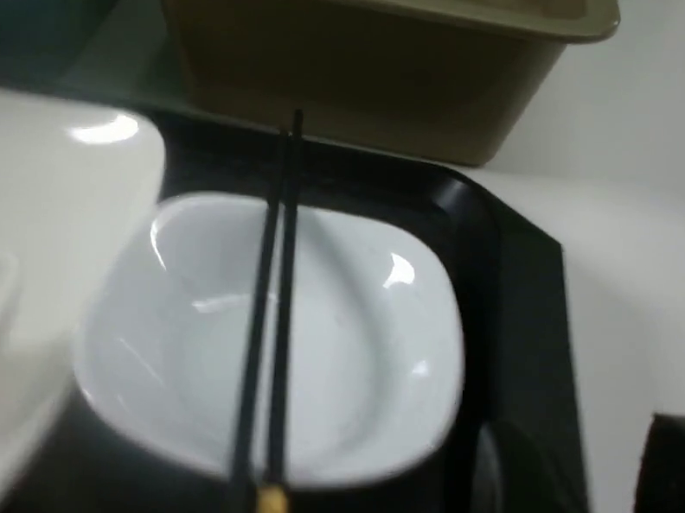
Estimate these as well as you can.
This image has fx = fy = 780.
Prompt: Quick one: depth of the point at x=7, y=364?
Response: 0.236 meters

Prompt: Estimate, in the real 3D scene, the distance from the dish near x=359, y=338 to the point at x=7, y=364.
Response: 0.118 meters

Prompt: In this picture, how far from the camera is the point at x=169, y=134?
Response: 0.377 meters

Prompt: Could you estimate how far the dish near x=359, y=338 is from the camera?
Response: 0.282 meters

